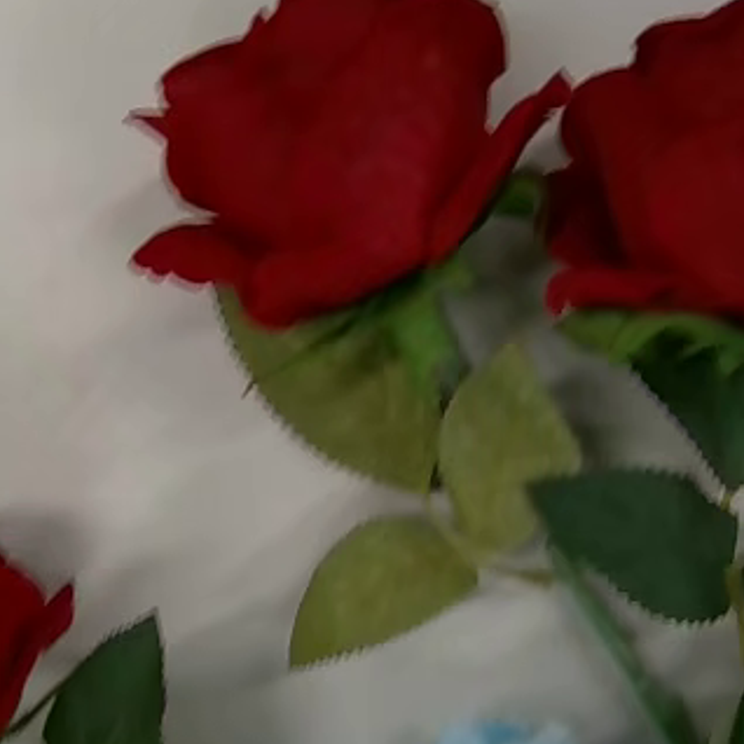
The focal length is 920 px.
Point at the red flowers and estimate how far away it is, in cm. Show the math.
Position in the image: (331, 134)
Edge pixels: (223, 42), (435, 261)
Size in pixels = sqrt((435 - 223)^2 + (261 - 42)^2) = 305 px
Physical size ≈ 5.8 cm
Depth = focal length * physical size / size in pixels = 920 * 5.8 / 305 = 17.5 cm
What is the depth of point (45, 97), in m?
0.228
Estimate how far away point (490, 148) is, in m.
0.174
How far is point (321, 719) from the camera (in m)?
0.252
